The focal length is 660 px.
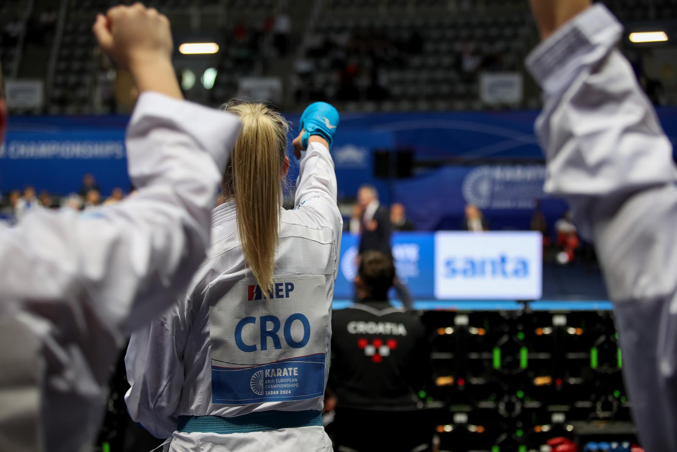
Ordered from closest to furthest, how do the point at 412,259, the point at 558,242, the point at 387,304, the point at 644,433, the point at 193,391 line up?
the point at 644,433 < the point at 193,391 < the point at 387,304 < the point at 412,259 < the point at 558,242

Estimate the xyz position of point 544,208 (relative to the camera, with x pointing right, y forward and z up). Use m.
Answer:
(5.09, 16.27, 0.44)

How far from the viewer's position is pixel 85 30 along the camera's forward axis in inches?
874

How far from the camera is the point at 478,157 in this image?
53.0 ft

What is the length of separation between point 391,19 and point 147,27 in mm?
21650

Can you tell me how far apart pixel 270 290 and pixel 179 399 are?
1.29 ft

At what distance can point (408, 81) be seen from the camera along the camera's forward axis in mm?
19516

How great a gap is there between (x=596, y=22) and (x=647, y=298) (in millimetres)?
399

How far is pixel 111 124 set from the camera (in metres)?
17.1

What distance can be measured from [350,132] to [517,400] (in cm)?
1186

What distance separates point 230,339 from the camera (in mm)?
1799

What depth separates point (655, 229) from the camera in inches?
34.2

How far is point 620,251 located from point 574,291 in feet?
44.7

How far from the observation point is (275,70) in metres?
20.0

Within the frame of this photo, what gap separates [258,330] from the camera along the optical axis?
72.3 inches

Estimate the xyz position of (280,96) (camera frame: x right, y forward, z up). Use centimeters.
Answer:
(-162, 1850, 363)

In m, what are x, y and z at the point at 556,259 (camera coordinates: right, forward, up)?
(5.09, 15.39, -0.79)

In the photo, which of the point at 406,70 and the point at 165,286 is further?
the point at 406,70

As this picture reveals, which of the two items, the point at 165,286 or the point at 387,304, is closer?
the point at 165,286

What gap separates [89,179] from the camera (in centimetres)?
1588

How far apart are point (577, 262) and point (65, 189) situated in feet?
41.2

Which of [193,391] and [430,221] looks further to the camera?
[430,221]

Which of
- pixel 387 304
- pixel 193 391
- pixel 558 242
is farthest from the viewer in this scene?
pixel 558 242
